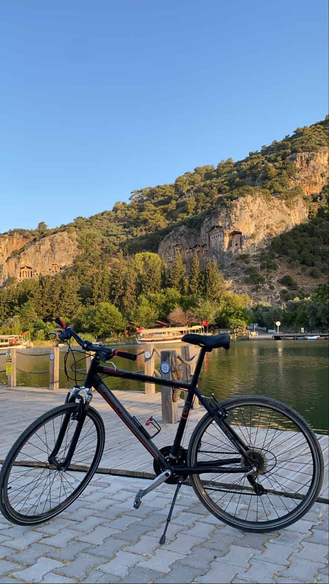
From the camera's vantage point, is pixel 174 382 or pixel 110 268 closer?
pixel 174 382

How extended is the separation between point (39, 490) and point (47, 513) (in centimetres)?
42

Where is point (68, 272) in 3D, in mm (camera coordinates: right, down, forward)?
(-18315, -3770, 79750)

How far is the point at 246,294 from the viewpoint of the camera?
58.1 metres

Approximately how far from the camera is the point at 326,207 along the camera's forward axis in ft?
249

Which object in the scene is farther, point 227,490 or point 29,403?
point 29,403

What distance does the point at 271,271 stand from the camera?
64.1 metres

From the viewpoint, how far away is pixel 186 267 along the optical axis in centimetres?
7594

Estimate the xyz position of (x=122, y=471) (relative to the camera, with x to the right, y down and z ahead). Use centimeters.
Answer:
(-35, 150, 348)

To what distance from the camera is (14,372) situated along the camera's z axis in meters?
9.80

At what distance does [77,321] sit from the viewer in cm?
4891

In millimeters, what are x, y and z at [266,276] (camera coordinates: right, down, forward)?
(15460, -2312, 62875)

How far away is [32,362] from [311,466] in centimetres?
2630

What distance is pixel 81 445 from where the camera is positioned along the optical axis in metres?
3.45

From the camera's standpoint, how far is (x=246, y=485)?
2.62 metres

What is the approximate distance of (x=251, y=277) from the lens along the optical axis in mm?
62562

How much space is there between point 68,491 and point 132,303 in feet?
168

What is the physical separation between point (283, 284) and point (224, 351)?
3311 cm

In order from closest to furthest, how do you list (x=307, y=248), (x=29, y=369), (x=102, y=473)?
(x=102, y=473), (x=29, y=369), (x=307, y=248)

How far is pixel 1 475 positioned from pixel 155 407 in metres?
4.52

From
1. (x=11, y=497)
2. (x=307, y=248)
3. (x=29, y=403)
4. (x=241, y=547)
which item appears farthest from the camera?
(x=307, y=248)

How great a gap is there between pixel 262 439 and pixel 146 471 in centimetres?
149

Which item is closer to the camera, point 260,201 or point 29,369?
point 29,369
